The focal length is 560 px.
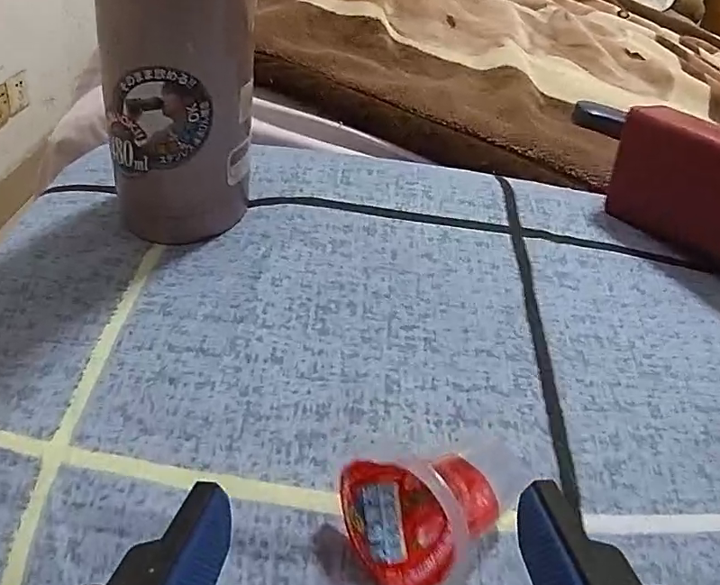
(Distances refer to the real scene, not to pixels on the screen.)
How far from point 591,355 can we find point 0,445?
0.720 ft

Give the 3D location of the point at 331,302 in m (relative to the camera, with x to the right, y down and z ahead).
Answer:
(-0.011, 0.004, 0.216)

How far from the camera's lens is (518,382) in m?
0.193

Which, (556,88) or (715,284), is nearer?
(715,284)

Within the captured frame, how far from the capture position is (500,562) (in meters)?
0.140

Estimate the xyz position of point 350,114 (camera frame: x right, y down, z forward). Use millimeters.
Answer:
(-8, -144, 435)

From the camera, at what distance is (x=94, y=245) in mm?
231

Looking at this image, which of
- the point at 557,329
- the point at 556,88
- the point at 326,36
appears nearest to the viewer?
the point at 557,329

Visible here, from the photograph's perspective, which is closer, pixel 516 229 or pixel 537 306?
pixel 537 306

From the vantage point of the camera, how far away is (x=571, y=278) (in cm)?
24.2

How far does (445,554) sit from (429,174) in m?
0.217

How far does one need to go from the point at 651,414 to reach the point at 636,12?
1.538 m

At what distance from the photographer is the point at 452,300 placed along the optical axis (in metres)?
0.223

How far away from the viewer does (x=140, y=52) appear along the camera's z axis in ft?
0.589

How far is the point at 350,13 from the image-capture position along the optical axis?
2.000 ft

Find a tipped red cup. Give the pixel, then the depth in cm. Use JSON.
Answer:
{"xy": [420, 529], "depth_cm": 13.0}

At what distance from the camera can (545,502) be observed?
0.320 feet

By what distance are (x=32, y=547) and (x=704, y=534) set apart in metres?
0.212
